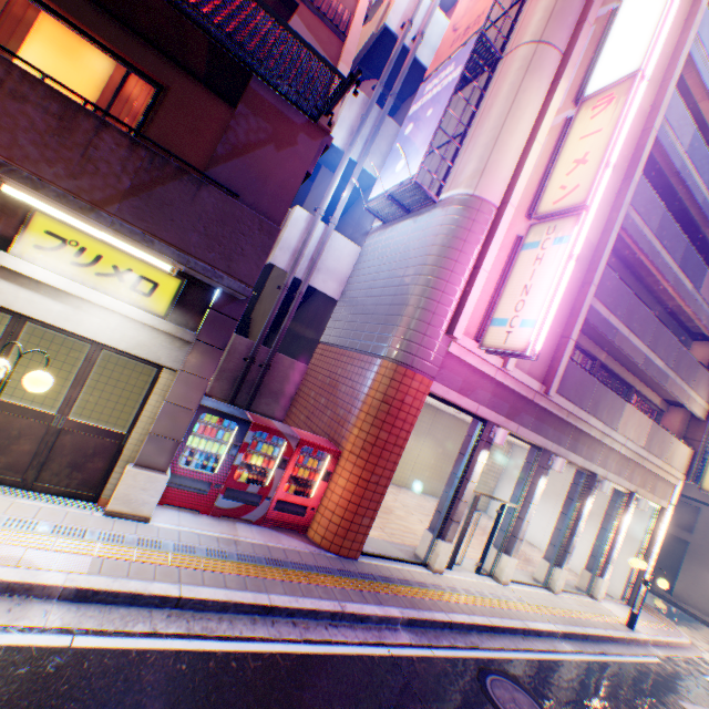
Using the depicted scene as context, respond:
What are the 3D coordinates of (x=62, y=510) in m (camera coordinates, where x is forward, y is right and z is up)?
(5.51, -4.54, -2.42)

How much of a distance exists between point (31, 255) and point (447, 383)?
8.13 metres

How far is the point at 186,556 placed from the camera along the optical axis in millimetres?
5703

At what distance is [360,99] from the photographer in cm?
1209

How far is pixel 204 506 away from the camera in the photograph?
7.11m

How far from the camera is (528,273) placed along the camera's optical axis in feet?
26.9

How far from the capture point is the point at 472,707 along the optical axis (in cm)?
552

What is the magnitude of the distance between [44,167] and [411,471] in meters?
17.4

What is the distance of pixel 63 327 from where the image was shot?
17.4 feet

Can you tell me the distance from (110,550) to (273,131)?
674cm

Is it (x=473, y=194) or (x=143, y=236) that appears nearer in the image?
(x=143, y=236)

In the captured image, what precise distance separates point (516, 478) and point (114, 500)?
2035 centimetres

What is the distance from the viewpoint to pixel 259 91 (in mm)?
5422

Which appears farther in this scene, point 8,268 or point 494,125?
point 494,125

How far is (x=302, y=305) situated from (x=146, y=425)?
1054 centimetres

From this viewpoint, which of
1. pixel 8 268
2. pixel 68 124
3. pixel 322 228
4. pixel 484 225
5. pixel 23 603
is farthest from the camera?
pixel 322 228

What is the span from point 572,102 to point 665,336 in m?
8.75

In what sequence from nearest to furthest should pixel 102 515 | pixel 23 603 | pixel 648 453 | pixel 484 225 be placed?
pixel 23 603, pixel 102 515, pixel 484 225, pixel 648 453

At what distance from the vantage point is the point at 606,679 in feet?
26.9

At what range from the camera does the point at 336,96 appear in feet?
16.4

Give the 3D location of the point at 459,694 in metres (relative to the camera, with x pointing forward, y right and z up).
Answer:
(5.68, 1.68, -5.44)

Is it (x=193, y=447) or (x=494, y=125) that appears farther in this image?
(x=494, y=125)

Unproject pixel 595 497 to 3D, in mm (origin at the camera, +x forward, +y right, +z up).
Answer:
(16922, 11502, -6848)
